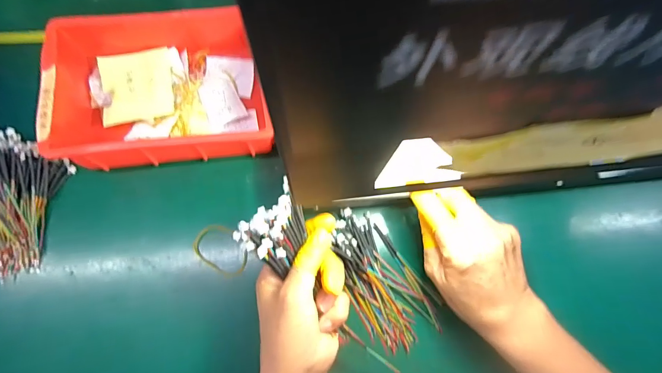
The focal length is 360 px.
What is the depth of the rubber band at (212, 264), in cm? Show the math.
Edges: (198, 234), (246, 264)
Physical size ≈ 5.5 cm
Apparent size = √((246 − 198)² + (264 − 234)²) = 57 px
Distance from the camera = focal length × physical size ÷ apparent size = 360 × 5.5 ÷ 57 = 34.7 cm
